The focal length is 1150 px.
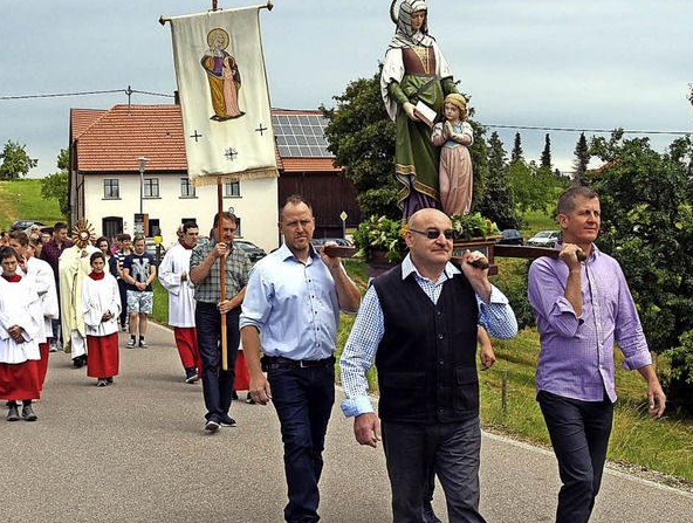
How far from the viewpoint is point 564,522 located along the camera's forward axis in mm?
5688

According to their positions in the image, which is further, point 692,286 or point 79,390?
point 692,286

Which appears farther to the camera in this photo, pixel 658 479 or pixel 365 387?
pixel 658 479

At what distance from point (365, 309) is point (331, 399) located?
1720mm

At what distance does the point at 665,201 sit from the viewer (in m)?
28.0

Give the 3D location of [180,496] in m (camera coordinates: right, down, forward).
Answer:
(-1.11, 1.58, 7.71)

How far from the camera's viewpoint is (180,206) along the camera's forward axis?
71.4m

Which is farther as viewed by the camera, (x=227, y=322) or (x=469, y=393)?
(x=227, y=322)

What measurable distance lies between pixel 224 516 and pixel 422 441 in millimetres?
2298

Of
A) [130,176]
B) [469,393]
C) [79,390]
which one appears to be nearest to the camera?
[469,393]

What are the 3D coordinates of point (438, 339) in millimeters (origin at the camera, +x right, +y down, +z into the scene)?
(418, 357, 5241)

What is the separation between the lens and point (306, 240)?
6.81 m

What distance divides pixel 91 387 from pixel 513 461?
6.32 metres

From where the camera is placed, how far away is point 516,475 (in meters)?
8.35

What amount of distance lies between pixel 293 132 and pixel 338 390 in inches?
2556

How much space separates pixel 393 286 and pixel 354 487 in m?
3.02

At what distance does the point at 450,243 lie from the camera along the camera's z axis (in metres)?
5.35

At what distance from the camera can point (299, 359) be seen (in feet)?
22.2

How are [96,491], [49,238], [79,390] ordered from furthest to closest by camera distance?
[49,238] > [79,390] > [96,491]

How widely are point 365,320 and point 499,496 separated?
282 centimetres

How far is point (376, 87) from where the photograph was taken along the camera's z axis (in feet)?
176

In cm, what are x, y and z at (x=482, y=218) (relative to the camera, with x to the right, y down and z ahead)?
(87, -28, 739)

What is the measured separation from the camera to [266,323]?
22.6 feet
